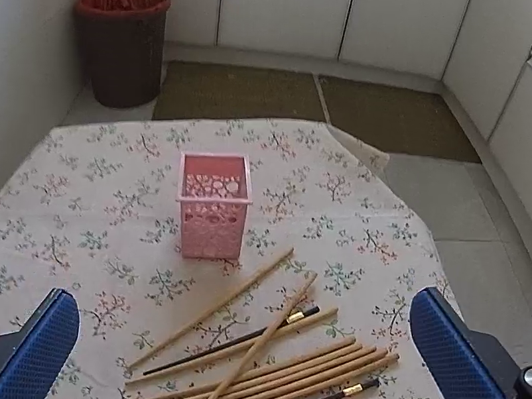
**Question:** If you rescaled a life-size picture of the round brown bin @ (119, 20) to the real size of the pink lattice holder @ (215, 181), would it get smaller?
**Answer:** Yes

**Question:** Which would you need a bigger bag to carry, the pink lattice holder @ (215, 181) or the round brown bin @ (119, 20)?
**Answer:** The round brown bin

